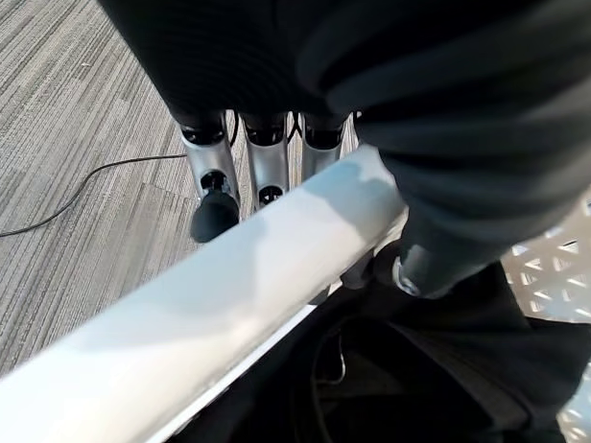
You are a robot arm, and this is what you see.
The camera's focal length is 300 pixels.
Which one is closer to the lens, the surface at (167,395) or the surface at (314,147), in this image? the surface at (167,395)
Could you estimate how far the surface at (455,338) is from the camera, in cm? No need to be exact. 15 cm
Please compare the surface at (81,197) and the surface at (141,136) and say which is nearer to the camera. the surface at (81,197)
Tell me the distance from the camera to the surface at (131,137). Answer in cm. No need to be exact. 77 cm
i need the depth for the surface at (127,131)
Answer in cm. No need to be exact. 77 cm
